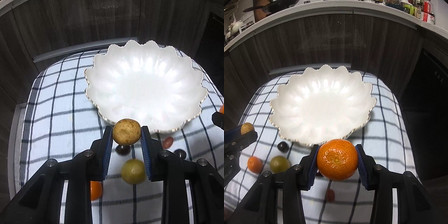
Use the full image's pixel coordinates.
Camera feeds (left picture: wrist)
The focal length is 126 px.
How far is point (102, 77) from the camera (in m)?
0.317
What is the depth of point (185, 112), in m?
0.265
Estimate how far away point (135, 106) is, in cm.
29.4
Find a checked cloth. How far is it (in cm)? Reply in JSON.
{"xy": [55, 101], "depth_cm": 29.9}
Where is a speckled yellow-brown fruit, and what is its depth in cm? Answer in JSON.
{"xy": [126, 131], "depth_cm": 10.8}
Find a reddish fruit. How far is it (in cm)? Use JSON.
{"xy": [168, 141], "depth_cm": 23.4}
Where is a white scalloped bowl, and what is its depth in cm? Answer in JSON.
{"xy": [146, 85], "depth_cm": 33.4}
